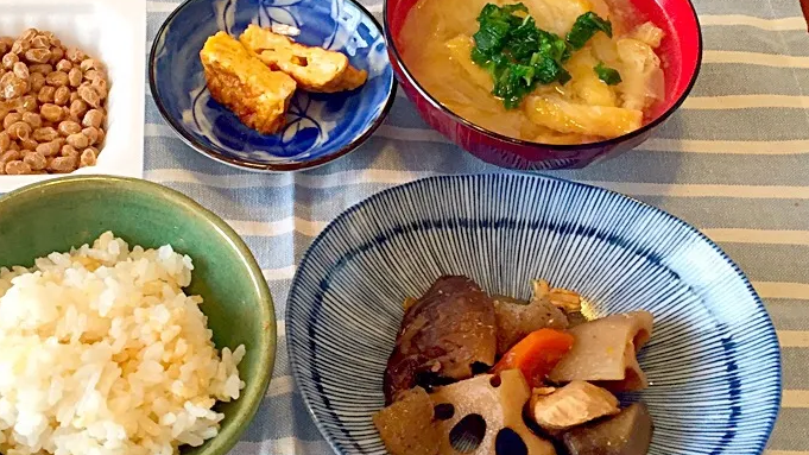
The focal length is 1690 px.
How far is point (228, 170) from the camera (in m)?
0.612
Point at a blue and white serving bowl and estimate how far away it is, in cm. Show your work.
Position in the image: (504, 258)
Edges: (294, 279), (771, 422)
Size in the image = √((771 − 294)² + (422 − 279)²) = 498 px
Actual size ≈ 16.3 cm
Distance = focal length × actual size ÷ size in the image = 1690 × 16.3 ÷ 498 = 55.3 cm
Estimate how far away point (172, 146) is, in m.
0.614
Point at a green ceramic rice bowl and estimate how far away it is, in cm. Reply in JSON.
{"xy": [61, 232], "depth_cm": 56.0}
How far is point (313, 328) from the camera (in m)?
0.545
